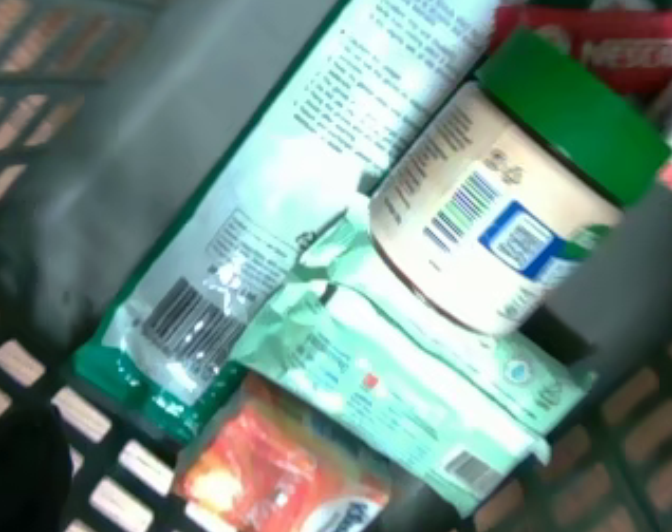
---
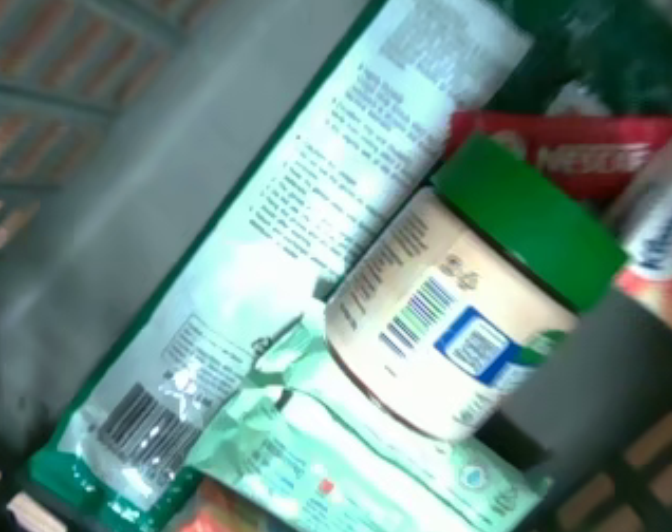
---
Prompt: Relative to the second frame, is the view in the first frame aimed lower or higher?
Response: lower

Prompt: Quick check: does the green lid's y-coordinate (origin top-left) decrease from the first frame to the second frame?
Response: no

